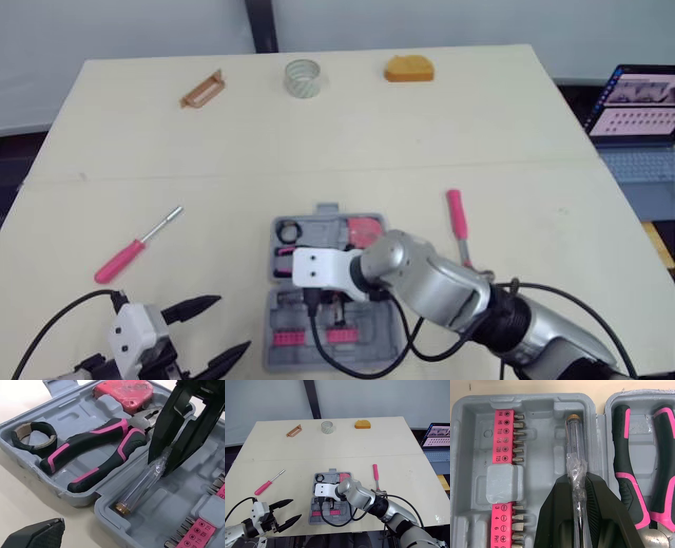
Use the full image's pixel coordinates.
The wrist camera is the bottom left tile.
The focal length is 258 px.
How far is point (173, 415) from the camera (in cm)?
19.9
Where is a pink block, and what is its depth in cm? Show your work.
Location: (121, 392)
Opposite edges: (105, 381), (149, 402)
Apparent size = √((149 - 105)² + (402 - 381)²) = 49 px
Actual size ≈ 5.9 cm
Depth = focal length · actual size / apparent size = 258 · 5.9 / 49 = 31.1 cm
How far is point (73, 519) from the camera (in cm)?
20.8
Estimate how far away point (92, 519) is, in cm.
21.0
